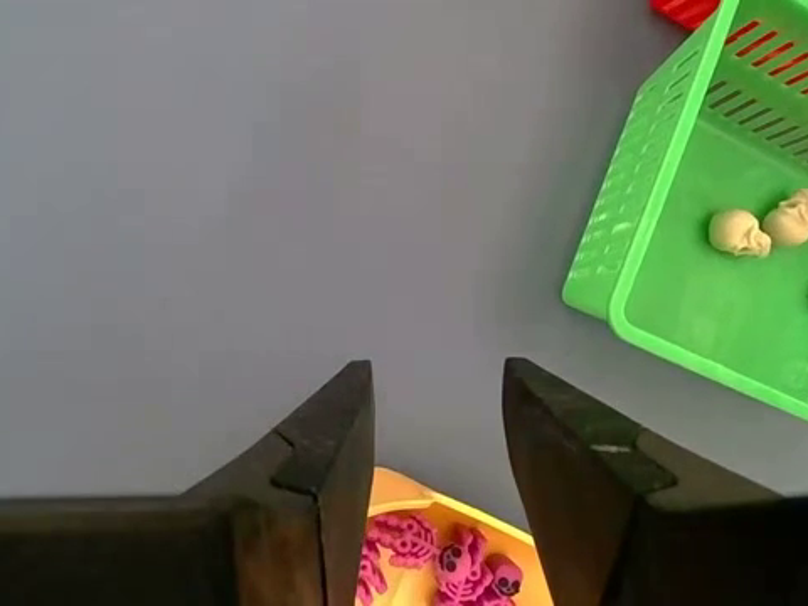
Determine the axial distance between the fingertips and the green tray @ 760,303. 109 mm
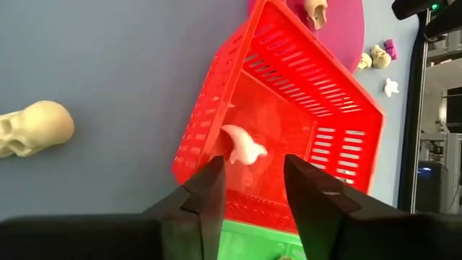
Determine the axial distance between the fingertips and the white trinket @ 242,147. 50 mm
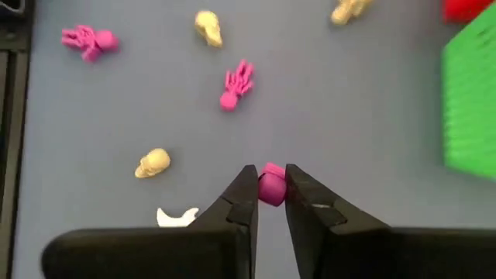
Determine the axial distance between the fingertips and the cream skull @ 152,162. 47 mm
